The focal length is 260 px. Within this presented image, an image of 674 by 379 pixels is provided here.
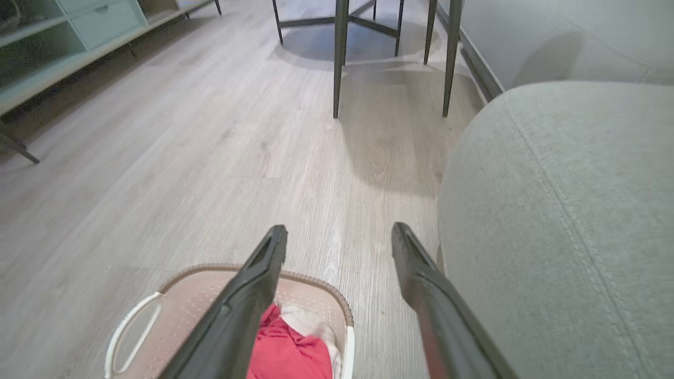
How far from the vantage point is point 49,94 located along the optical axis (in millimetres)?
1323

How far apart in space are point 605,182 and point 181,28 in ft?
8.517

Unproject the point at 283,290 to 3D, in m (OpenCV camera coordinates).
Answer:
(-0.082, 0.162, 0.403)

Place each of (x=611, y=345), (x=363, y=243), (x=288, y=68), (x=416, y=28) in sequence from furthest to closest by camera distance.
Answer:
(x=416, y=28), (x=288, y=68), (x=363, y=243), (x=611, y=345)

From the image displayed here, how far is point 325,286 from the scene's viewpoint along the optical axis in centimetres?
37.2

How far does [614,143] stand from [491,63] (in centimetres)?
78.2

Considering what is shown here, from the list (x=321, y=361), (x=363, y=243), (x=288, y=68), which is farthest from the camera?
(x=288, y=68)

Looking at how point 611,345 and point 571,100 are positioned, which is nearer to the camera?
point 611,345

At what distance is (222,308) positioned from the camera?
0.071 meters

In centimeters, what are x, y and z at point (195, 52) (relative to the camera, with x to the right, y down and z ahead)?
(-84.8, -80.6, 154.5)

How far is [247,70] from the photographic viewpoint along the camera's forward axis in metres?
1.286

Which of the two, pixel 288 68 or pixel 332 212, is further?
pixel 288 68

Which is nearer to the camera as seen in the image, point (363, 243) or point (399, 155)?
point (363, 243)

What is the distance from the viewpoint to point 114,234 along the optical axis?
2.112 ft

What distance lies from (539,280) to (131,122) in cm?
134.2

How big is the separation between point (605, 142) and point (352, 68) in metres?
1.093

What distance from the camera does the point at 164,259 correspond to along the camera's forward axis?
0.579m

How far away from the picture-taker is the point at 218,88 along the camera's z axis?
1.177 metres

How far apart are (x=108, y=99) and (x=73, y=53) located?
0.254 m

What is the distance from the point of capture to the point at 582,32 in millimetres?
493

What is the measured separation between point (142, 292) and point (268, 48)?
4.547 feet

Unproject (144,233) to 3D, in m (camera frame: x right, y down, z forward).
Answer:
(-0.479, 0.117, 0.636)

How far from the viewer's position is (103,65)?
61.13 inches
